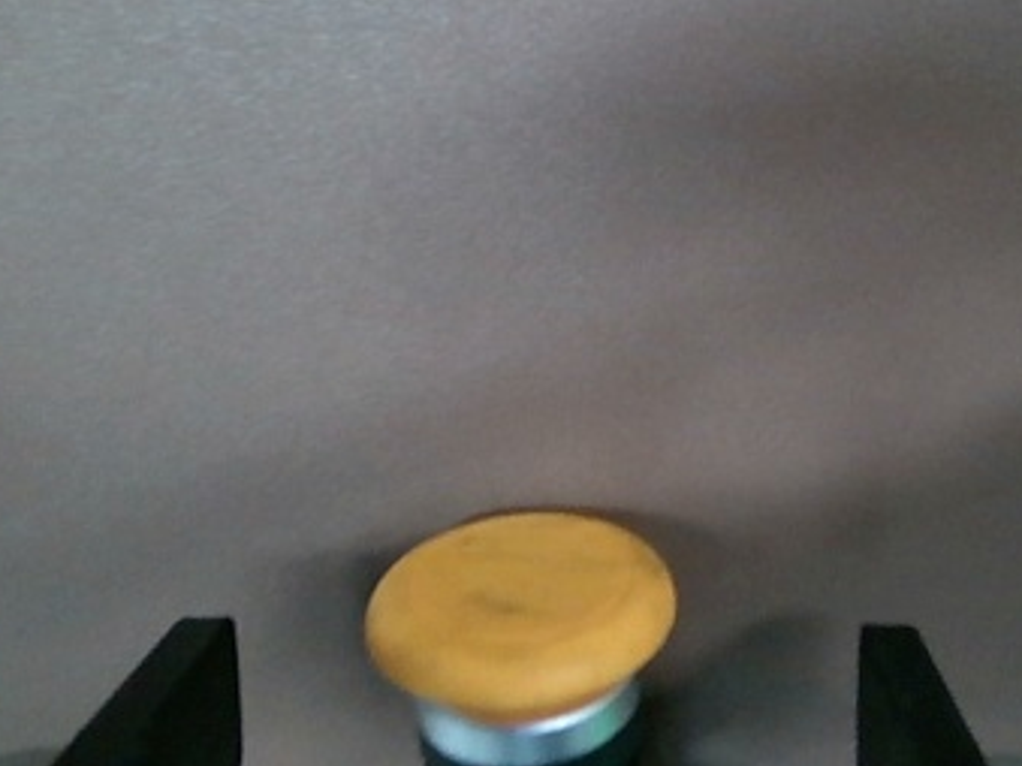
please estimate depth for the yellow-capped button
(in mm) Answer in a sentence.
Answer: The yellow-capped button appears at a camera distance of 142 millimeters.
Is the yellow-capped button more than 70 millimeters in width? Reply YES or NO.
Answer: NO.
